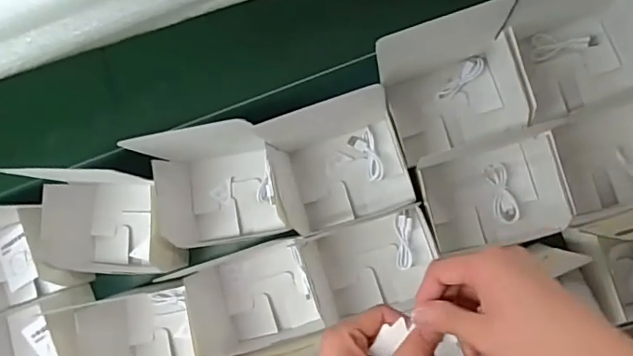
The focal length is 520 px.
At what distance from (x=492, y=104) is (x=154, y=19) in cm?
53.0

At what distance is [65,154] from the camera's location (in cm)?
91.0

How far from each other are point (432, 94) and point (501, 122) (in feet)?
0.307

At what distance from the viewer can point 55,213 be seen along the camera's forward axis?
0.663m

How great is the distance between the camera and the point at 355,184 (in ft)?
2.272

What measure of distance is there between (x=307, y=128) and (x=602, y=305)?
15.72 inches

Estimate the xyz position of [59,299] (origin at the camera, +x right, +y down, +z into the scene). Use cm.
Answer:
(-34.6, 16.3, 70.2)

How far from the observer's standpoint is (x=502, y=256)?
0.367 metres

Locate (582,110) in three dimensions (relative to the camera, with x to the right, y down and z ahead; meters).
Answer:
(0.327, -0.083, 0.644)

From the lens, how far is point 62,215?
0.676 m

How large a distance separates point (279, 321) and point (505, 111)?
1.318 ft

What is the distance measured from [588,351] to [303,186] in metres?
0.424

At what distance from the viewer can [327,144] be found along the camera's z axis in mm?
698

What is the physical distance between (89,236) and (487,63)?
58.9cm

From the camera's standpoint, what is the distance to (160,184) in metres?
0.721

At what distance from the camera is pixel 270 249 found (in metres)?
0.705

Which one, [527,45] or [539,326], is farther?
[527,45]

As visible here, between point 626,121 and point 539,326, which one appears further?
point 626,121

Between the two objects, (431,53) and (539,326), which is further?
(431,53)

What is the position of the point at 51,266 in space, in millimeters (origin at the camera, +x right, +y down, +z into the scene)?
(-338, 112, 666)

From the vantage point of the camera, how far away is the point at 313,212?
0.702 meters
